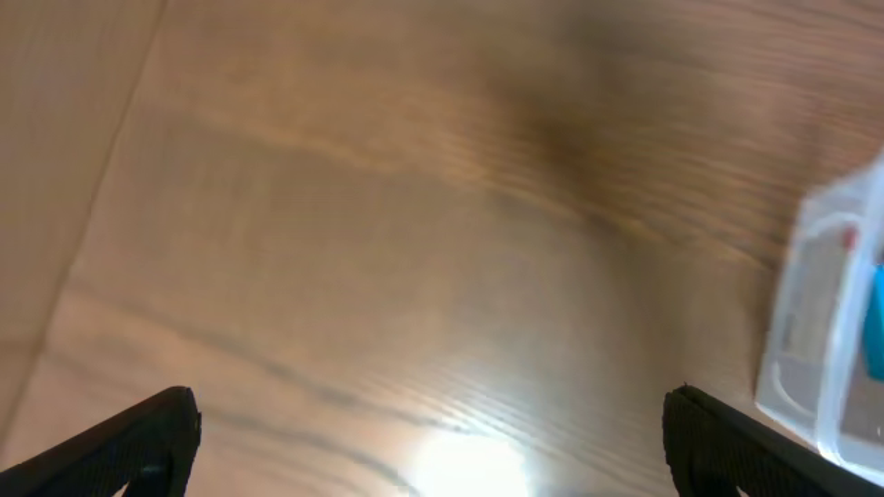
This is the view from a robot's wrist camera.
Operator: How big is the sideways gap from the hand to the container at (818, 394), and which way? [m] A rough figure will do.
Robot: right 0.20
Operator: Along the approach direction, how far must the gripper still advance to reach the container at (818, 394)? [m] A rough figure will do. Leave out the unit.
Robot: 0.11
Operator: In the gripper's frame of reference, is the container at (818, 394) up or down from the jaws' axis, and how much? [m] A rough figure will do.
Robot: down 0.10
